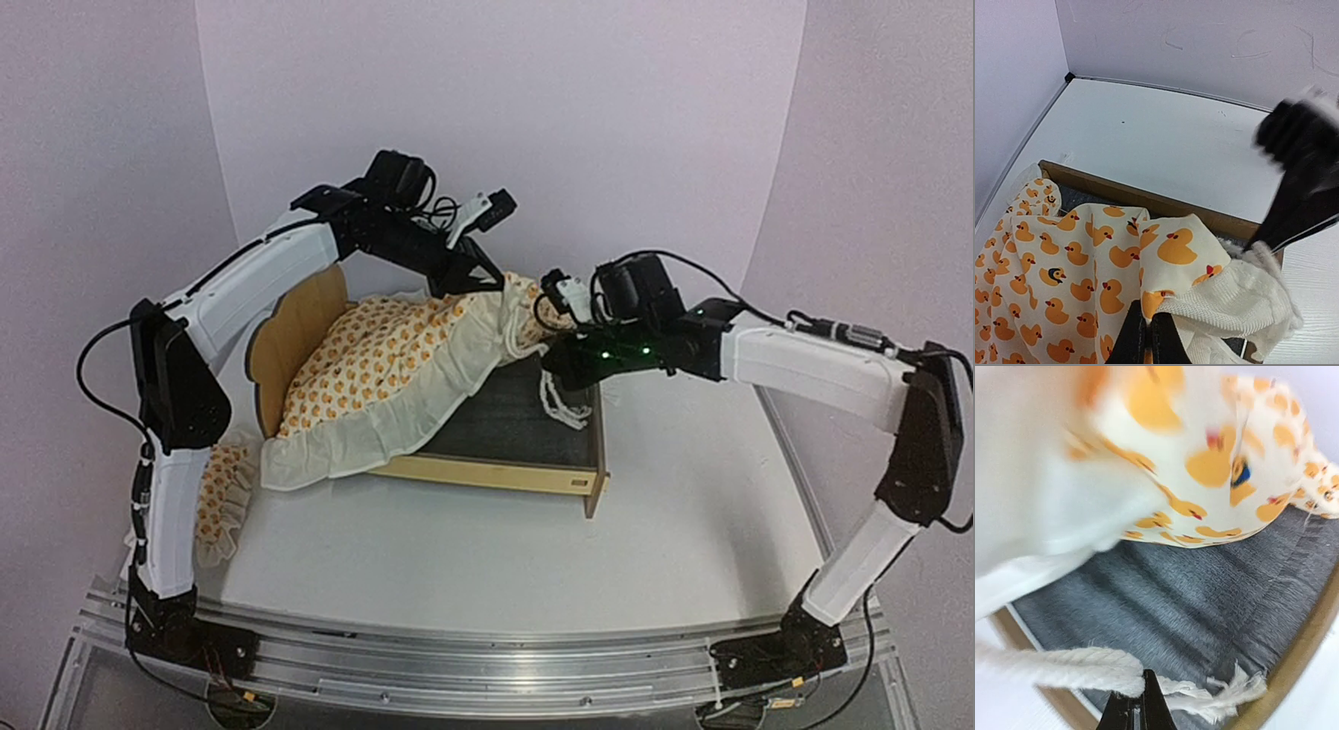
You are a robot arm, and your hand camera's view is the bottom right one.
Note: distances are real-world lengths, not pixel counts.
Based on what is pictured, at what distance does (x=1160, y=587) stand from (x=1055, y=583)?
0.12 metres

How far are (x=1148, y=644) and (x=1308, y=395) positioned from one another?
438 mm

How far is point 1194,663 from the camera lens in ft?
0.72

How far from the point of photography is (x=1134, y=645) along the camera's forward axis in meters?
0.23

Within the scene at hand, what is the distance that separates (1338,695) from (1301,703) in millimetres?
57

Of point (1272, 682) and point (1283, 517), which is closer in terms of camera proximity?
point (1272, 682)

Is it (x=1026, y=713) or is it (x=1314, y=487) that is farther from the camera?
(x=1026, y=713)

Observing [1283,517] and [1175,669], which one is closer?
[1175,669]

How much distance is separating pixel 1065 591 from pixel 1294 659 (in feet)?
0.77

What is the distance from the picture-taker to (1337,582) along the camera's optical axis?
0.21m

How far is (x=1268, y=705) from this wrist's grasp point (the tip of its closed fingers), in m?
0.14

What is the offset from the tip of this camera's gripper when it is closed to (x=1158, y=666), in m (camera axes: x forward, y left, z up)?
(0.129, -0.010, -0.056)

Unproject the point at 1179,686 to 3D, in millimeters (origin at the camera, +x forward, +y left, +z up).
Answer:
(208, -21, -122)

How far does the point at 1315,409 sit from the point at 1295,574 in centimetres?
30.4

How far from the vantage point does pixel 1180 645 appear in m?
0.23

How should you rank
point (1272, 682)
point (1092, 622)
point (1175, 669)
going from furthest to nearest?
point (1092, 622) → point (1175, 669) → point (1272, 682)

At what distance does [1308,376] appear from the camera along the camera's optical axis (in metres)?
0.30

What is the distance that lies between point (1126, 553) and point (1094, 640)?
99mm

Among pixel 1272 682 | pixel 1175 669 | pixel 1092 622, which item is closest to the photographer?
pixel 1272 682

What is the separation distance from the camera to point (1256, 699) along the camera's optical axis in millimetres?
184

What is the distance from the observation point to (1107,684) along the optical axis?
74mm

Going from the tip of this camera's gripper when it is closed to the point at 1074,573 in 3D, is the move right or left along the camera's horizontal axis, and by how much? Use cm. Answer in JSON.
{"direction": "left", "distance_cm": 8.3}

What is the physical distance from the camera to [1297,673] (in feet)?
0.57

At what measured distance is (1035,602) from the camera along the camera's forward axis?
0.861ft

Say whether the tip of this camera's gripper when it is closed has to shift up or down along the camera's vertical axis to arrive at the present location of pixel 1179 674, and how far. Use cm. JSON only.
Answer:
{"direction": "down", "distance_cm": 6.1}

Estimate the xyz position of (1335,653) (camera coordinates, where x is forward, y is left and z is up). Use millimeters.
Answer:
(267, -235, -136)

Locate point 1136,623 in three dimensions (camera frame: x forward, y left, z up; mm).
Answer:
(244, 20, -73)
